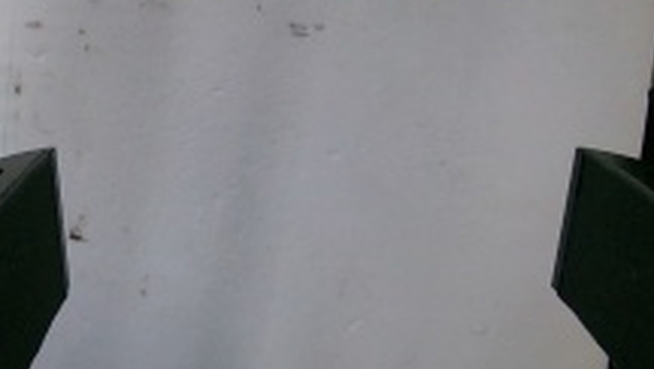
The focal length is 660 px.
Estimate, in the real 3D scene, the distance from the point at <376, 95> to the point at <495, 234>.
Options: 64.5 centimeters | 16.6 centimeters | 8.4 centimeters | 32.7 centimeters
8.4 centimeters
If I'm looking through this camera, how far away is the point at <258, 101>?
Options: 66.4 centimeters | 315.5 centimeters | 144.7 centimeters | 30.5 centimeters
30.5 centimeters
How far away does the point at <413, 146> sit from the point where this was shot?
Options: 31.0 centimeters | 64.1 centimeters | 132.8 centimeters | 15.0 centimeters
31.0 centimeters
How far is the point at <277, 355> from me, looking through this camera?
Options: 51.2 centimeters | 31.0 centimeters
31.0 centimeters
Using depth, how far is the point at <277, 355> from the point at <364, 252>?
Options: 11.3 centimeters | 6.4 centimeters | 3.6 centimeters
6.4 centimeters
